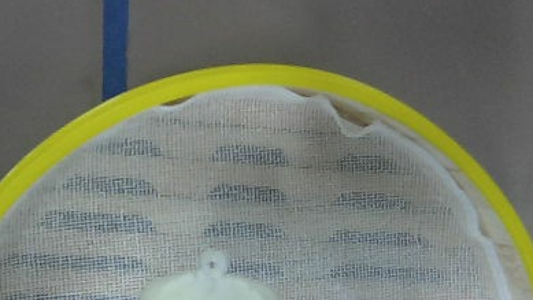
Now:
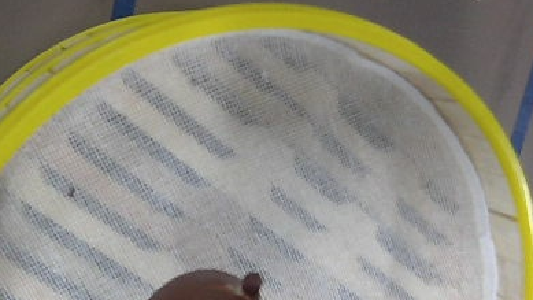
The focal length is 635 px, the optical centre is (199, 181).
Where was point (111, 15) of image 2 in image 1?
[102, 100]
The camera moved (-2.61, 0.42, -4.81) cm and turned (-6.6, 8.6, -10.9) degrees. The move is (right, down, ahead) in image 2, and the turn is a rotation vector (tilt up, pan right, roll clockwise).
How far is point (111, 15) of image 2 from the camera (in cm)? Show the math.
Match in image 1: (102, 100)
Lens distortion: small
With the camera's turn undone = (102, 100) rotated by (6.6, -8.6, 10.9) degrees = (24, -7)
Disparity in x = 24 - 111 = -87 px
Pixels from centre = 24 - 199 = -175 px
Depth = (focal length × move right - pixels from centre × move ahead) / disparity = (635 × (-2.61) - (-175) × (-4.81)) / (-87) = (-1657.35 - 841.75) / (-87) = -2499.1 / (-87) = 28.7 cm
